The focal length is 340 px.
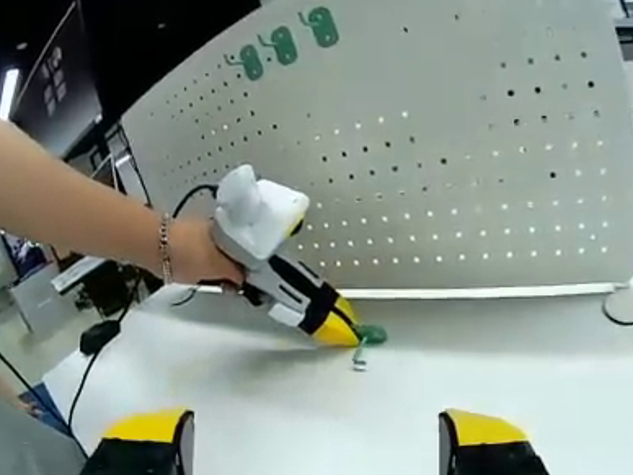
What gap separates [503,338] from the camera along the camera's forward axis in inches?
10.82

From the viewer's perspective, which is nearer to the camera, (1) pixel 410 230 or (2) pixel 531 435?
(2) pixel 531 435

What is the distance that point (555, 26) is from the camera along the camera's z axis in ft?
0.647

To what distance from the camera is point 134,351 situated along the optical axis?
1.572ft

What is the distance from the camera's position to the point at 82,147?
0.758 m

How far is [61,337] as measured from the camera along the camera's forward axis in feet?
9.516

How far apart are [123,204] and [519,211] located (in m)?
0.370

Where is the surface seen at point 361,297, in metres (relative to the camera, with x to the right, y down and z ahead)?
(0.057, 0.077, 0.433)

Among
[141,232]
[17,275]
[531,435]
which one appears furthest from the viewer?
[17,275]

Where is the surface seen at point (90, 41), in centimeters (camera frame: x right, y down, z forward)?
(-52.5, -47.0, 58.6)

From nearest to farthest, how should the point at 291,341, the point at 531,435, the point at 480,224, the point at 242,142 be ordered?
the point at 531,435
the point at 480,224
the point at 291,341
the point at 242,142

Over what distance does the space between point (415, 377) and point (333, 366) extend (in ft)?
0.281

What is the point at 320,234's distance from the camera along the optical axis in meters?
0.427

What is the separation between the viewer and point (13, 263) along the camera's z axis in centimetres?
352.3

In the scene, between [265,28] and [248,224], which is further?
[265,28]

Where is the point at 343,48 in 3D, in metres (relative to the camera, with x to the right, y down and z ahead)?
(0.027, -0.189, 0.307)

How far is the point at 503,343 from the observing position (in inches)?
10.59

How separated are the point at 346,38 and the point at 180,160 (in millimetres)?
328

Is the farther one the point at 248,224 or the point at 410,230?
the point at 410,230

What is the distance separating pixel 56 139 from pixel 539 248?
44.13 inches

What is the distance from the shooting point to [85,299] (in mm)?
3557

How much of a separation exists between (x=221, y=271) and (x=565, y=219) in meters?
0.333

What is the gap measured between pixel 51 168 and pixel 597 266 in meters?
0.514
